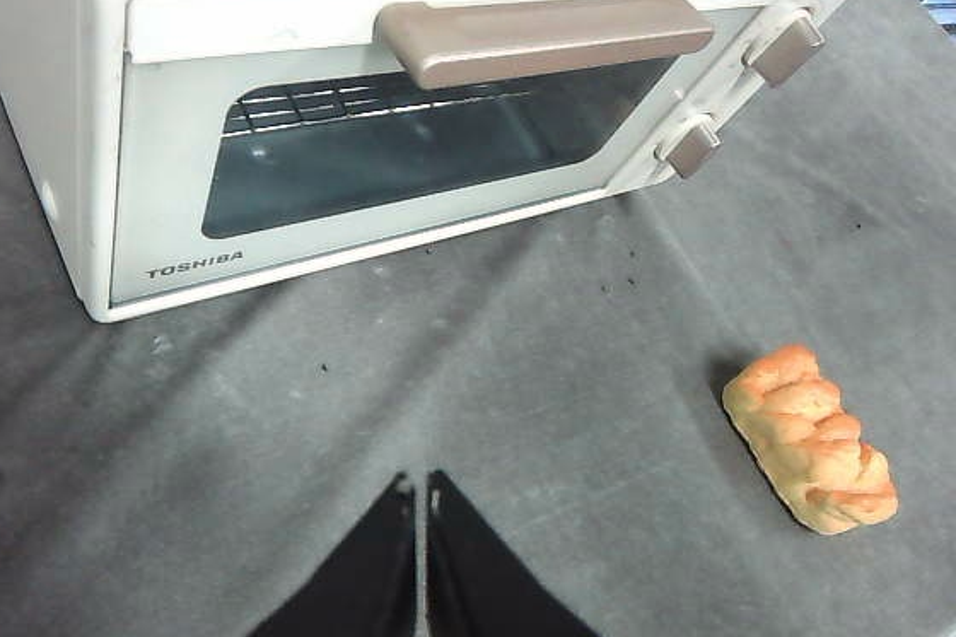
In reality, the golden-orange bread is 55 millimeters wide.
